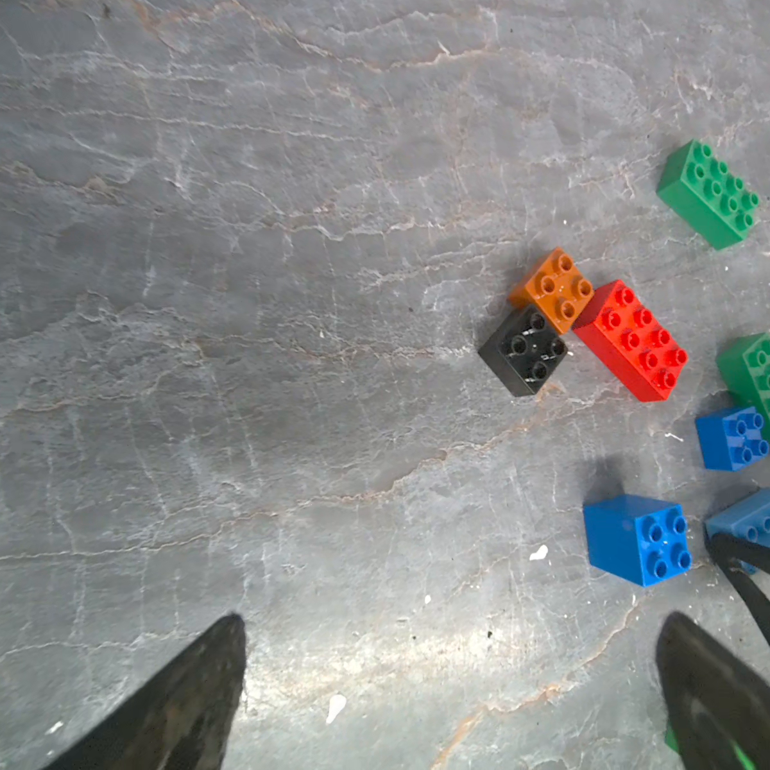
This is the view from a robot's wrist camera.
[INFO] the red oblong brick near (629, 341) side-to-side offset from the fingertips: 10.2 centimeters right.
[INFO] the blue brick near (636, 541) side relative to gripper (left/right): Right.
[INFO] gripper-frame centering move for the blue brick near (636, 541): 9.2 centimeters right / 6.8 centimeters down.
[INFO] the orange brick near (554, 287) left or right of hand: Right.
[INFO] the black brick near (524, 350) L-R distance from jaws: 3.7 centimeters right.
